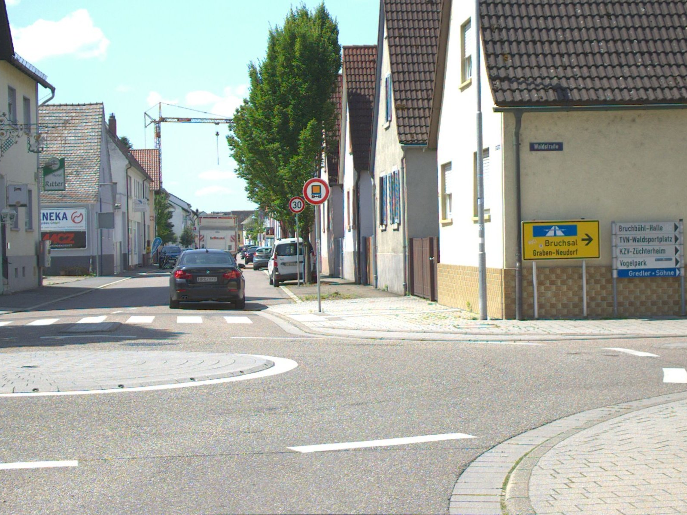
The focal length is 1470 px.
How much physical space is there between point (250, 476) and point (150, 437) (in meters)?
1.98

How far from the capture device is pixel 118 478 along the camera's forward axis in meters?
9.31

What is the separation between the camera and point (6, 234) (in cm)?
4811

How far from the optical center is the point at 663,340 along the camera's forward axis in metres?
21.6

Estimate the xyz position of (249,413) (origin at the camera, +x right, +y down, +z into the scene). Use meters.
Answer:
(-0.80, 1.33, 12.58)

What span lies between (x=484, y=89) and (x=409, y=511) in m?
21.8

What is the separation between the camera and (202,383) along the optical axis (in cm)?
1477

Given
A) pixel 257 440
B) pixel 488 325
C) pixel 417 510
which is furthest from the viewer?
pixel 488 325

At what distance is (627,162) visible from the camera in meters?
26.2

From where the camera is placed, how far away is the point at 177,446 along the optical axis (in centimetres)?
1061

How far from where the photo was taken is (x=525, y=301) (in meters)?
26.1

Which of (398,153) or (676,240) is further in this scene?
(398,153)

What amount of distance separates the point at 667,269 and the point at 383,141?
28014mm

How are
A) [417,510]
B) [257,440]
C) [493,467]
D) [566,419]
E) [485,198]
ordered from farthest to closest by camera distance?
[485,198] → [566,419] → [257,440] → [493,467] → [417,510]

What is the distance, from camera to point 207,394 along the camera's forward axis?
13.9 m

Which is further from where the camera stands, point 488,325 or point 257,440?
point 488,325

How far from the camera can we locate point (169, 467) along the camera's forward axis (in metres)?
9.74

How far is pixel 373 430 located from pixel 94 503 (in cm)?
342

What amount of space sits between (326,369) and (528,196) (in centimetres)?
1060

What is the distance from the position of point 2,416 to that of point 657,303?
53.1ft

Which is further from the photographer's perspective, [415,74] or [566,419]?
[415,74]

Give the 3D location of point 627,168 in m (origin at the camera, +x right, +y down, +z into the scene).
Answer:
(5.05, -1.58, 26.23)

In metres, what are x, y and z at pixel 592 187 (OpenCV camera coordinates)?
(4.43, -1.24, 26.25)
